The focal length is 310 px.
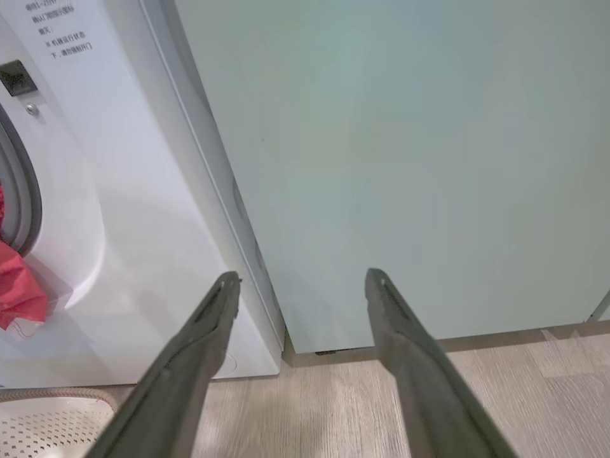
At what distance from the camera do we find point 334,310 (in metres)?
0.39

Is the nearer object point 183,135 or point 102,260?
point 183,135

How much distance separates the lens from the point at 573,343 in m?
0.49

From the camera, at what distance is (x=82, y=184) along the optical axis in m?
0.28

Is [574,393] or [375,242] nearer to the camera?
[375,242]

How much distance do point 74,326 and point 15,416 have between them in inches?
7.25

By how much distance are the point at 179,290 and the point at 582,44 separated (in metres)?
0.41

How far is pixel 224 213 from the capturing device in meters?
0.30

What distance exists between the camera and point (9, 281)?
1.023ft

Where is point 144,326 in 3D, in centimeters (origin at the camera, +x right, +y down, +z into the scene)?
(-20.7, 12.6, 39.4)

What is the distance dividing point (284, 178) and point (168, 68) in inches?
4.59

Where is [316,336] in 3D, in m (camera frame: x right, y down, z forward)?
(0.016, 0.148, 0.424)

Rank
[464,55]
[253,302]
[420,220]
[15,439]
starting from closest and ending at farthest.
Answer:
[464,55] → [420,220] → [253,302] → [15,439]

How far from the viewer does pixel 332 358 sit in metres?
0.53

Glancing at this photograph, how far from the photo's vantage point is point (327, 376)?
51.1 centimetres

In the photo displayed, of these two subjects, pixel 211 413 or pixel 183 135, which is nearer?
pixel 183 135

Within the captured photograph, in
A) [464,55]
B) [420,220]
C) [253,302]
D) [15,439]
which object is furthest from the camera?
[15,439]

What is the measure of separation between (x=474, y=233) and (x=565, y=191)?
85 mm

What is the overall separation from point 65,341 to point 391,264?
454mm

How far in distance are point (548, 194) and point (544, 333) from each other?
359 mm

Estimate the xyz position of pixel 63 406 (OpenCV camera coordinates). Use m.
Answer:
(-0.328, 0.242, 0.401)

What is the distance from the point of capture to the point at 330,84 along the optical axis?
0.21m

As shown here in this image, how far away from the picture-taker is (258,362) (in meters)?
0.47
